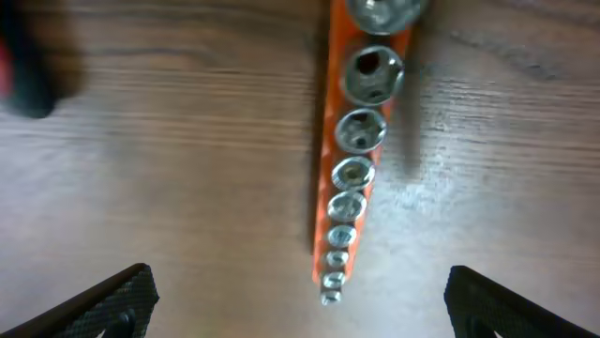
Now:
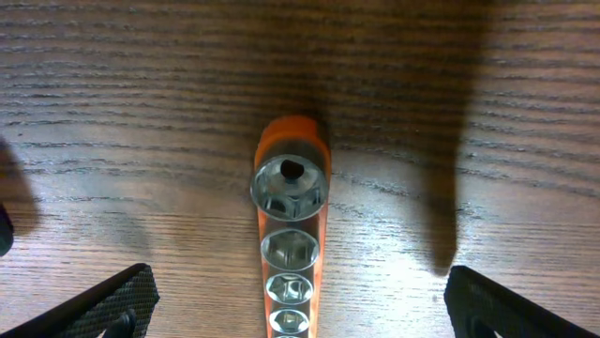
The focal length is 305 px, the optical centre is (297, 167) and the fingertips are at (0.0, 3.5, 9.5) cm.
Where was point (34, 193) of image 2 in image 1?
[81, 45]
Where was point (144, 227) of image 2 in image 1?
[197, 88]
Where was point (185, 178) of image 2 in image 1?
[246, 23]
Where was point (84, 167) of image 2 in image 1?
[137, 9]
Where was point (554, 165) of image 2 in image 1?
out of view
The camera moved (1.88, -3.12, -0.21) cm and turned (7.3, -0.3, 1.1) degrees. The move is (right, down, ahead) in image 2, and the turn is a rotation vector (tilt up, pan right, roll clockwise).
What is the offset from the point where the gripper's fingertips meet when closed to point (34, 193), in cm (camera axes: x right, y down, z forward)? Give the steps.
In image 1: (81, 45)
Lens distortion: small
Without the rotation = (81, 45) rotated by (-7.3, 0.3, -1.1) degrees = (90, 92)
Parallax in y = 92 - 193 = -101 px
Pixels from centre = 92 - 167 = -75 px
Depth = (focal length * move down - pixels from centre * move ahead) / parallax = (305 * (-3.12) - (-75) * (-0.21)) / (-101) = (-951.6 - 15.75) / (-101) = -967.35 / (-101) = 9.6 cm
Right of the camera = (x - centre x) * depth / focal length = (34 - 297) * 9.6 / 305 = -8.3 cm
Down from the camera = (y - centre y) * depth / focal length = (193 - 167) * 9.6 / 305 = 0.8 cm
From the fingertips = (right, down, depth) - fingertips = (-8.3, 0.8, 9.6) - (0.0, 3.5, 9.5) = (-8.3, -2.7, 0.1) cm
Between the fingers? no
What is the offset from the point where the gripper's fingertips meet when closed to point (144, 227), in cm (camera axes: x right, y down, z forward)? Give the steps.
In image 1: (197, 88)
Lens distortion: small
Without the rotation = (197, 88) rotated by (-7.3, 0.3, -1.1) degrees = (200, 130)
Parallax in y = 130 - 227 = -97 px
Pixels from centre = 130 - 167 = -37 px
Depth = (focal length * move down - pixels from centre * move ahead) / parallax = (305 * (-3.12) - (-37) * (-0.21)) / (-97) = (-951.6 - 7.77) / (-97) = -959.37 / (-97) = 9.9 cm
Right of the camera = (x - centre x) * depth / focal length = (144 - 297) * 9.9 / 305 = -5.0 cm
Down from the camera = (y - centre y) * depth / focal length = (227 - 167) * 9.9 / 305 = 1.9 cm
From the fingertips = (right, down, depth) - fingertips = (-5.0, 1.9, 9.9) - (0.0, 3.5, 9.5) = (-5.0, -1.6, 0.4) cm
Between the fingers? maybe
